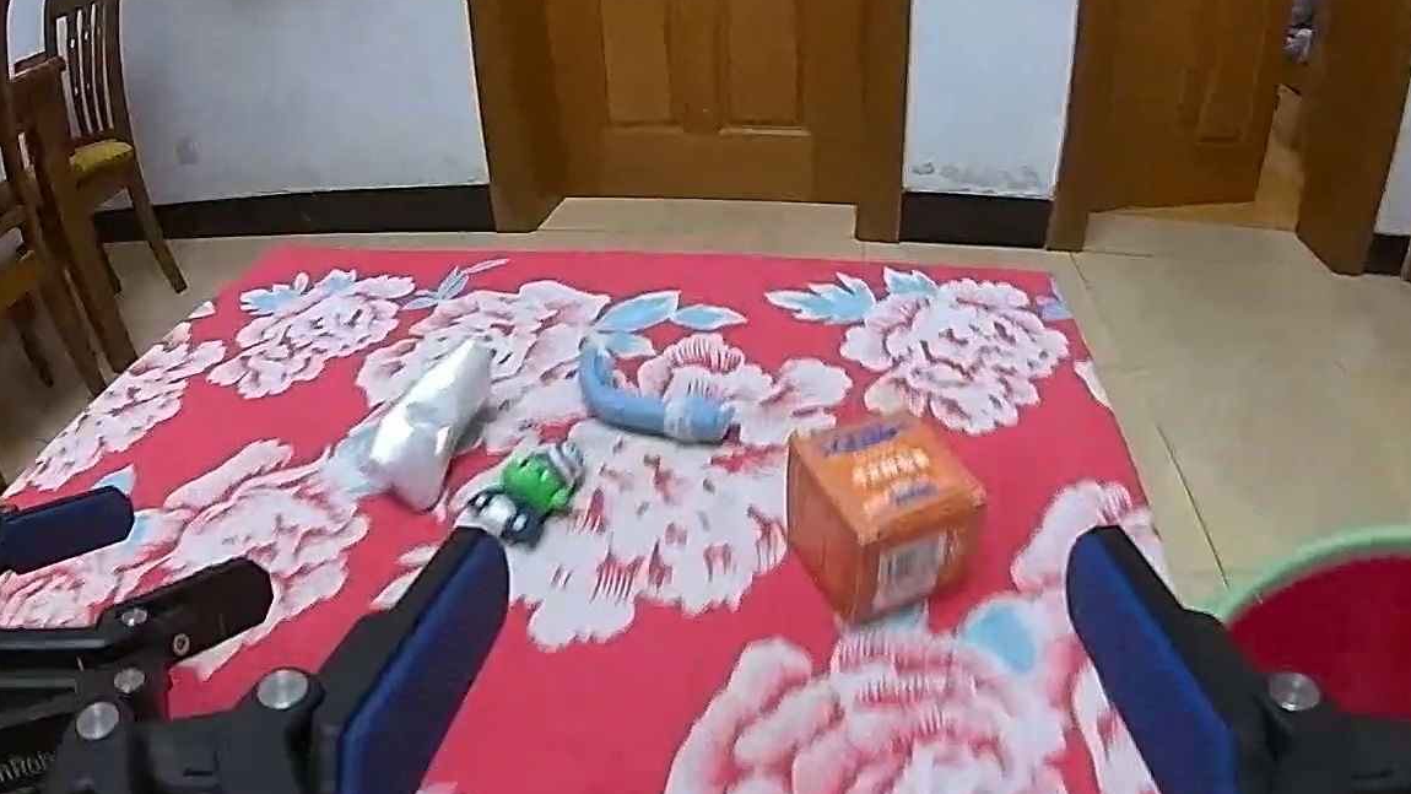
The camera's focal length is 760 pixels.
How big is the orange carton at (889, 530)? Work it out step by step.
Real size ≈ 6.0 cm
Endpoints: (865, 421), (906, 606)
Size in pixels = √((906 - 865)² + (606 - 421)²) = 189 px
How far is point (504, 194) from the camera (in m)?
1.72
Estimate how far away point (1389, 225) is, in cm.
154.7
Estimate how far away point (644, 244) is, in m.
1.69
